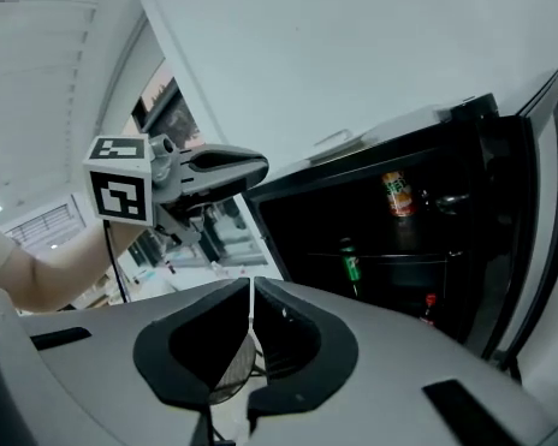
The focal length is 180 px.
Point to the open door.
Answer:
(538, 210)

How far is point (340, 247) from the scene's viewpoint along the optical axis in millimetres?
492

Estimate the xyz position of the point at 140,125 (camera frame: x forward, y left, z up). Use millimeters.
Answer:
(1151, 1201, 821)

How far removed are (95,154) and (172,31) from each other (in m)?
0.996

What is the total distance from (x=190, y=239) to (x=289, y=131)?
532 mm

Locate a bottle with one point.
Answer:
(349,259)

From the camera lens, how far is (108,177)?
4.20 inches

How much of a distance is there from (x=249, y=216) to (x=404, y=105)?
0.719 metres

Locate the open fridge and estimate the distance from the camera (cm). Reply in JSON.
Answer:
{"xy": [401, 235], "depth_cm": 35.7}

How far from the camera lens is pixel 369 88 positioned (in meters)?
0.426

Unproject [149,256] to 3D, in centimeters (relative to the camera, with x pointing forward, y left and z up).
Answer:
(249.1, 203.1, -61.2)

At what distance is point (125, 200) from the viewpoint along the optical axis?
125mm

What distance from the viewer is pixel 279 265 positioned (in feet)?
1.305

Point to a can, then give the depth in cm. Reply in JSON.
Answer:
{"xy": [398, 195], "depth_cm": 30.9}

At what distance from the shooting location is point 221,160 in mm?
214

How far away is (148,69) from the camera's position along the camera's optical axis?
81.7 centimetres

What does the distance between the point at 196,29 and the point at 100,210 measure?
90.1 cm

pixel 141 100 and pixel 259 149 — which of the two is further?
pixel 141 100

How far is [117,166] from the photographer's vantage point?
0.348ft

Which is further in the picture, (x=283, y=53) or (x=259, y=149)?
(x=259, y=149)

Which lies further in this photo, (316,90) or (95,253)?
(316,90)
